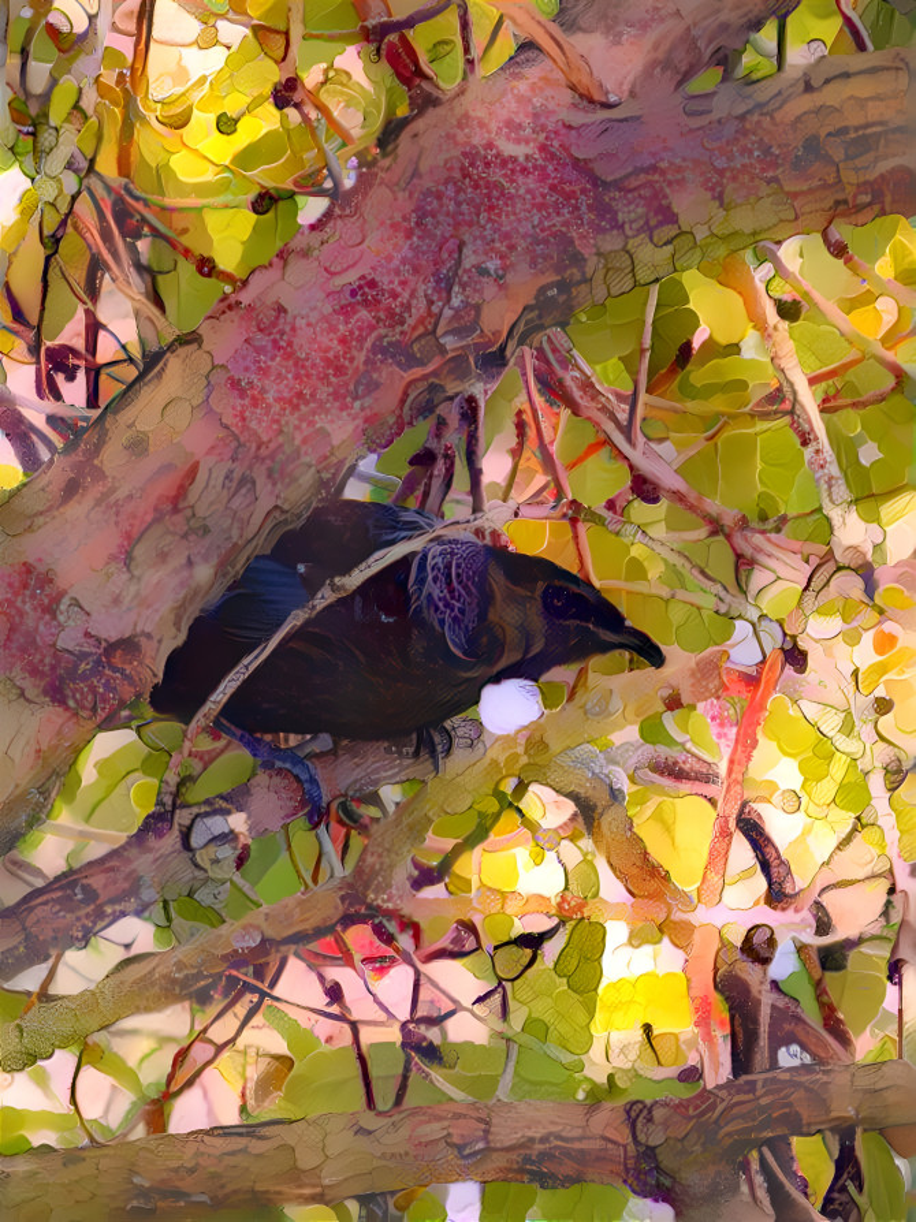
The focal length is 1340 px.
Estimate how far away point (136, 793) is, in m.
0.505
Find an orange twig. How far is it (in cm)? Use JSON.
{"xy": [737, 778], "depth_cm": 51.4}
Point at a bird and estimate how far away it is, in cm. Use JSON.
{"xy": [388, 628], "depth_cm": 50.0}
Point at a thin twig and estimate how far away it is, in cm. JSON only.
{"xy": [554, 465], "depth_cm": 50.7}
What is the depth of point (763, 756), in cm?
51.4
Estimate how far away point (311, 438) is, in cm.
50.2
